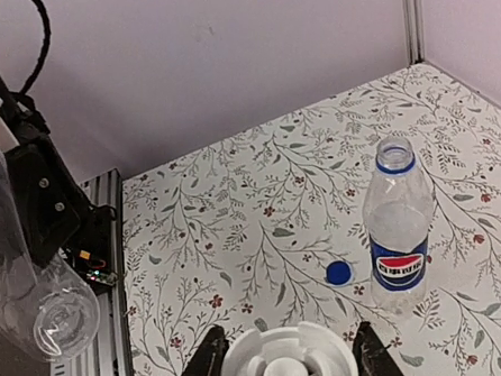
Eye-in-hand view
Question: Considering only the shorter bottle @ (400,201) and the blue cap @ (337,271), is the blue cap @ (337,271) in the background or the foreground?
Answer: The background.

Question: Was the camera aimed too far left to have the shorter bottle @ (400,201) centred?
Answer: Yes.

